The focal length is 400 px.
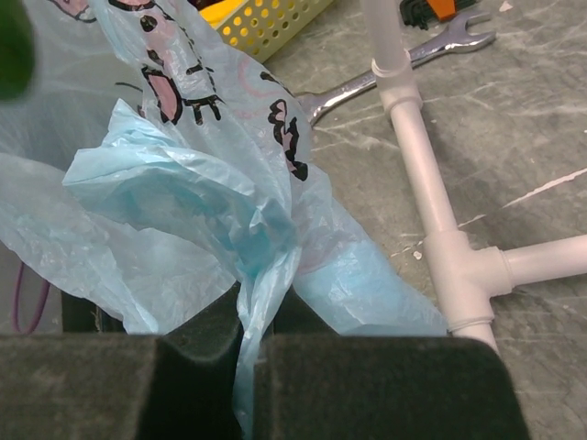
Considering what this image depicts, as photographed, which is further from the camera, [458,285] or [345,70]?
[345,70]

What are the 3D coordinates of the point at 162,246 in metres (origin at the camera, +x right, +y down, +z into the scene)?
(-0.052, 0.010, 0.158)

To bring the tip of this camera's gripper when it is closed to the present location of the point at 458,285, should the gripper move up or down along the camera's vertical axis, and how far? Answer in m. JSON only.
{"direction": "down", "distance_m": 0.028}

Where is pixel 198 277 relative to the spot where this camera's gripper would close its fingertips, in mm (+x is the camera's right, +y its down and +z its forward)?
(-27, 4, 4)

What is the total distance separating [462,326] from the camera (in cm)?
27.3

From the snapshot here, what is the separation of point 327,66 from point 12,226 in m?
0.361

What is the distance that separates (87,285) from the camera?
6.31 inches

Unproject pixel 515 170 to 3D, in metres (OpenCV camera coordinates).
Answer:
(0.180, -0.040, 0.325)

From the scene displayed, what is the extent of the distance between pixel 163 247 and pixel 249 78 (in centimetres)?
7.3

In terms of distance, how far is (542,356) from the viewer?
27.4 centimetres

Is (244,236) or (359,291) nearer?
(244,236)

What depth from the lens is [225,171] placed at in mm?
84

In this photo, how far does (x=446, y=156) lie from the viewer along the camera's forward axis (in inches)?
13.80

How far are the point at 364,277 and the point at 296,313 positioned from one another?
48 millimetres

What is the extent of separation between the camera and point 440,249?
297 millimetres

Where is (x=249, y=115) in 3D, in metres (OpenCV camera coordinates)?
(-0.015, -0.036, 0.136)

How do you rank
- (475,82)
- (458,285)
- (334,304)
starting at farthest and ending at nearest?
1. (475,82)
2. (458,285)
3. (334,304)

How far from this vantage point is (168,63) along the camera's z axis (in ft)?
0.434

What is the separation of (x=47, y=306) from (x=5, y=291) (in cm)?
8.7

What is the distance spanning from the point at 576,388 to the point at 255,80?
0.280m

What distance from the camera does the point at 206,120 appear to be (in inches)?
4.98

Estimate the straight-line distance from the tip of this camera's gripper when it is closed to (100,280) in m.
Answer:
0.069

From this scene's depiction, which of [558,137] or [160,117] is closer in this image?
[160,117]

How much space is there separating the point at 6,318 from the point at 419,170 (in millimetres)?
510

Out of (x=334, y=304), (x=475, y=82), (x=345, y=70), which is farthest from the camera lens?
(x=345, y=70)

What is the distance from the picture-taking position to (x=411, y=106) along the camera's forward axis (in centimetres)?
35.1

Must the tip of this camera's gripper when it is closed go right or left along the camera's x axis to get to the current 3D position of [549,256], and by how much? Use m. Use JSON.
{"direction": "right", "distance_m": 0.182}
